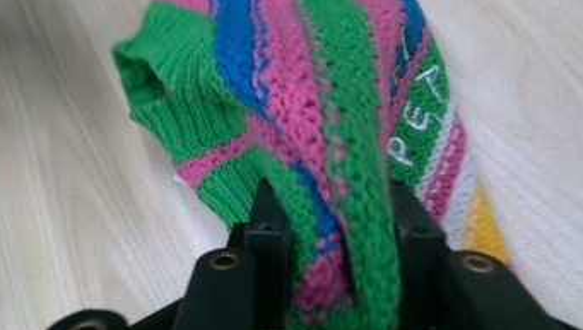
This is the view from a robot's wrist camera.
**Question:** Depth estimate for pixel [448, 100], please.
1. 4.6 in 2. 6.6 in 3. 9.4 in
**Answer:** 1.

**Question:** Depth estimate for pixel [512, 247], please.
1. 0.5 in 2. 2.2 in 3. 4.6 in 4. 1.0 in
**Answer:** 3.

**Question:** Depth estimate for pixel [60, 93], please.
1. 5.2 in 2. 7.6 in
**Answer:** 2.

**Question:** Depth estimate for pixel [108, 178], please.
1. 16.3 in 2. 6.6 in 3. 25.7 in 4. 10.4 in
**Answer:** 2.

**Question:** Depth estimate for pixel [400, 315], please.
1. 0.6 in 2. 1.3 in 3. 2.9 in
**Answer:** 3.

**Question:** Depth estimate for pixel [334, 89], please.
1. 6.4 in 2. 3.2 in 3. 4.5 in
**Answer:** 2.

